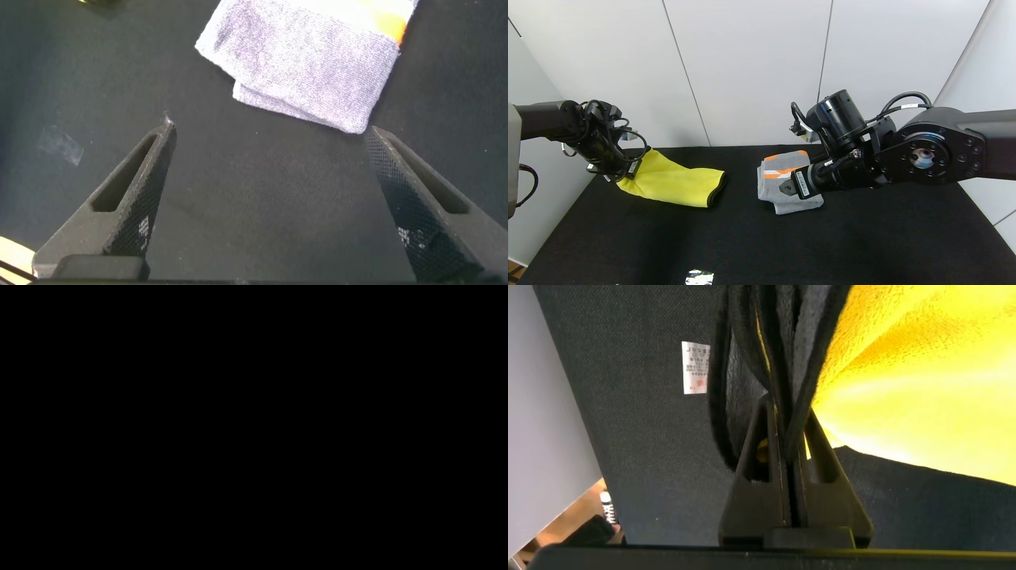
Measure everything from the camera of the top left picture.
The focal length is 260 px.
From the lens, the small tape scrap located at (59, 146) is about 31.5 cm away.
From the lens, the grey towel located at (306, 55) is about 23.4 cm away.
A gripper closing on the small tape scrap located at (59, 146) needs an opening of about 2.8 cm.
